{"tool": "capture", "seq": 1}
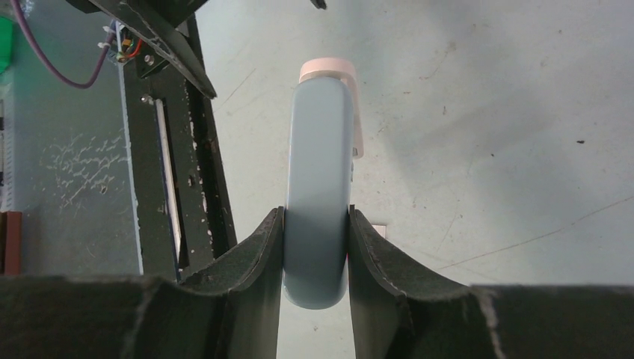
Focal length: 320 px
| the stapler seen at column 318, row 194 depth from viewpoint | 137 millimetres. |
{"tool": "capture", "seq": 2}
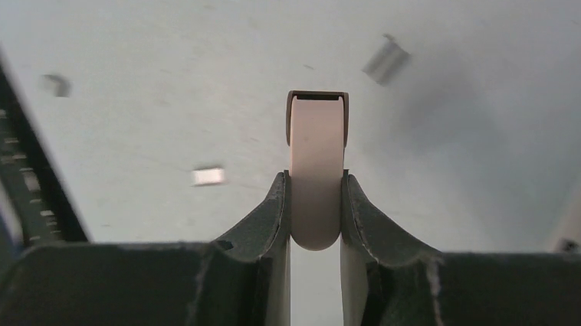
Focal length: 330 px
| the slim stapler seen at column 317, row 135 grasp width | 22 millimetres. |
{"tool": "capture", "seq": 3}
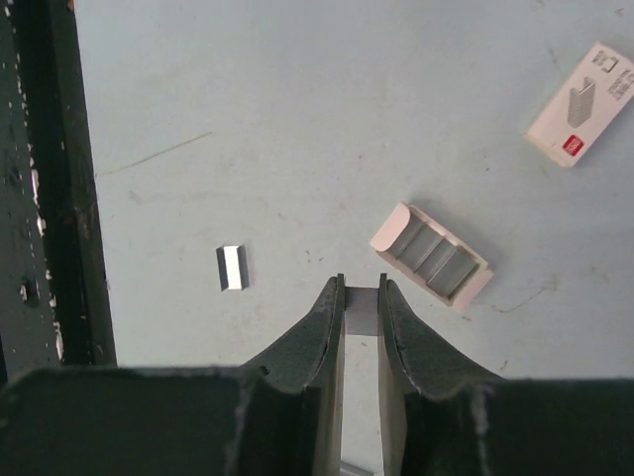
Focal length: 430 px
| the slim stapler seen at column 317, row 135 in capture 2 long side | 67 millimetres. |
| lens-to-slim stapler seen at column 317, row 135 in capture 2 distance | 135 millimetres. |
